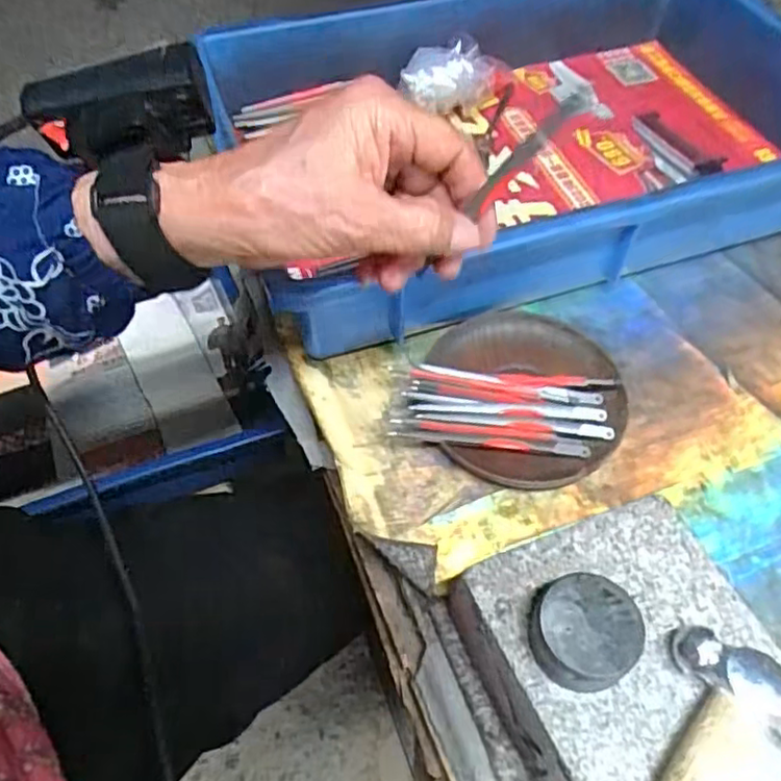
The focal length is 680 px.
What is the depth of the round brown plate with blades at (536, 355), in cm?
38.6
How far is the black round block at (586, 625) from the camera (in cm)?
25.1
